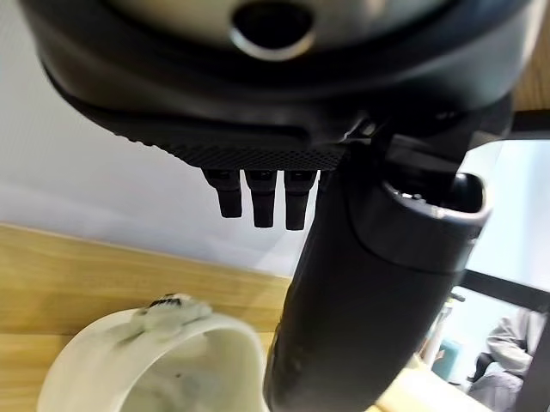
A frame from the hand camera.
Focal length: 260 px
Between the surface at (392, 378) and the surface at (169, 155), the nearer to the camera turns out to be the surface at (392, 378).
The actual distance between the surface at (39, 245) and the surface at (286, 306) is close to 8.5 inches.
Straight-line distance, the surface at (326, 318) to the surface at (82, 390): 5.9 inches.
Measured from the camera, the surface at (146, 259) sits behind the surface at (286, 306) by 6.3 inches.
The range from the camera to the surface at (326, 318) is 2.6 inches.
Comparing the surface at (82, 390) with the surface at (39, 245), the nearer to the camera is the surface at (82, 390).
